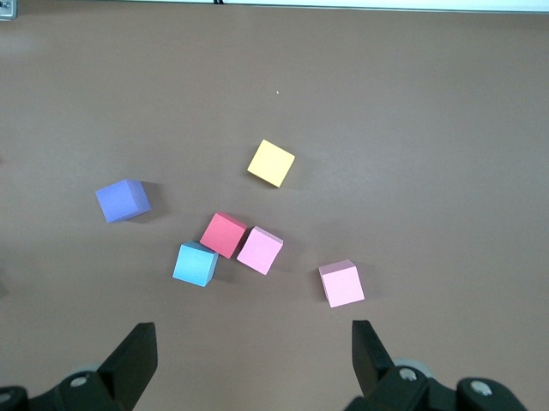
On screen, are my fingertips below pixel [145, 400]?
Nope.
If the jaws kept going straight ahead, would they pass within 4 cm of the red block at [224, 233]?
Nope.
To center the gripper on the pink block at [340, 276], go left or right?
I'd say right.
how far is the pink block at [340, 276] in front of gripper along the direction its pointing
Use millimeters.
398 mm more.
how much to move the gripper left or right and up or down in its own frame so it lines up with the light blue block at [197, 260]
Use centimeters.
Move the gripper 12.3 cm left and 8.3 cm down.
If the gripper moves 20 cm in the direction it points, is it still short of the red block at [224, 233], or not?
Yep.
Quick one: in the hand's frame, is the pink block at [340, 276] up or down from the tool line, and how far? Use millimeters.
The gripper's vertical error to the pink block at [340, 276], expressed in its own frame, is 107 mm down.
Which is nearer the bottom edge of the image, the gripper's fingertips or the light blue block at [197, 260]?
The gripper's fingertips are nearer the bottom of the image than the light blue block at [197, 260].
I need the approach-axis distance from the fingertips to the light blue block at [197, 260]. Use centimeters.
Close to 41.1 cm.
